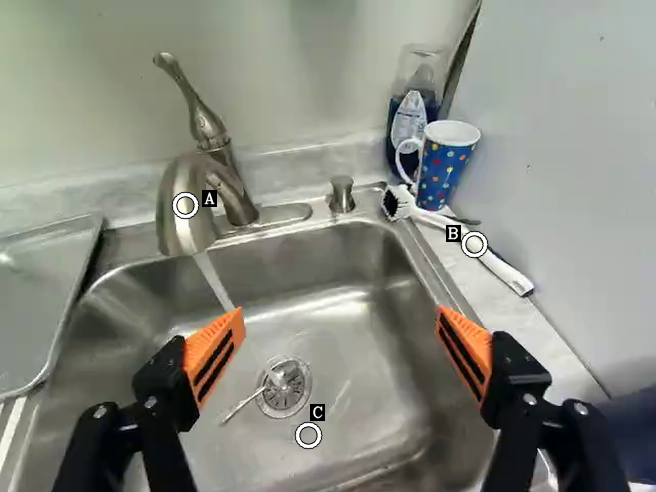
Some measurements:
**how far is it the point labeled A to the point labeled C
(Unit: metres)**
~0.441 m.

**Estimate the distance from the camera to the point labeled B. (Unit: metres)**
~0.406 m.

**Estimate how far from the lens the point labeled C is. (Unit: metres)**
~0.441 m.

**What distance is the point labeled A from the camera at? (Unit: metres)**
~0.212 m.

